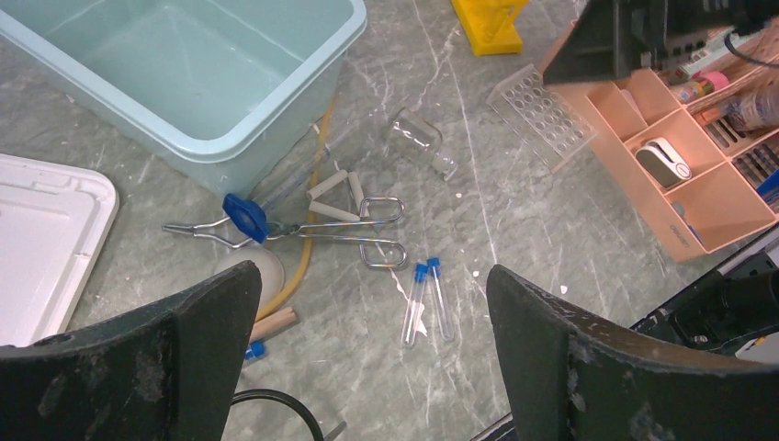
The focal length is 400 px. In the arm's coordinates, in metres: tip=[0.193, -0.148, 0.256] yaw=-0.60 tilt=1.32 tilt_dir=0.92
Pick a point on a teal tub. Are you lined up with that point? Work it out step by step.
Teal tub: at (207, 73)
Spot straight below the gripper: (322, 348)
Error right in the image ≈ -0.157 m
Error up in the image ≈ 0.296 m
Image right, in the arm's axes = (cos(yaw), sin(yaw)) = (cos(-0.60), sin(-0.60)) = (0.825, -0.565)
Image up, in the arm's axes = (-sin(yaw), cos(yaw)) = (0.565, 0.825)
Move = error right × image right + error up × image up = -0.157 × (0.825, -0.565) + 0.296 × (0.565, 0.825) = (0.038, 0.333) m
Target = tip + move = (0.193, -0.148) + (0.038, 0.333) = (0.231, 0.185) m
Length of the move = √(0.038² + 0.333²) = 0.335 m
Lined up (within 0.02 m)? 0.335 ≥ 0.02, so no
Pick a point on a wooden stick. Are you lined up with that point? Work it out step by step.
Wooden stick: at (282, 317)
Spot straight below the gripper: (322, 348)
Error right in the image ≈ -0.039 m
Error up in the image ≈ 0.024 m
Image right, in the arm's axes = (cos(yaw), sin(yaw)) = (cos(-0.60), sin(-0.60)) = (0.825, -0.565)
Image up, in the arm's axes = (-sin(yaw), cos(yaw)) = (0.565, 0.825)
Move = error right × image right + error up × image up = -0.039 × (0.825, -0.565) + 0.024 × (0.565, 0.825) = (-0.019, 0.042) m
Target = tip + move = (0.193, -0.148) + (-0.019, 0.042) = (0.174, -0.106) m
Length of the move = √((-0.019)² + 0.042²) = 0.046 m
Lined up (within 0.02 m)? 0.046 ≥ 0.02, so no
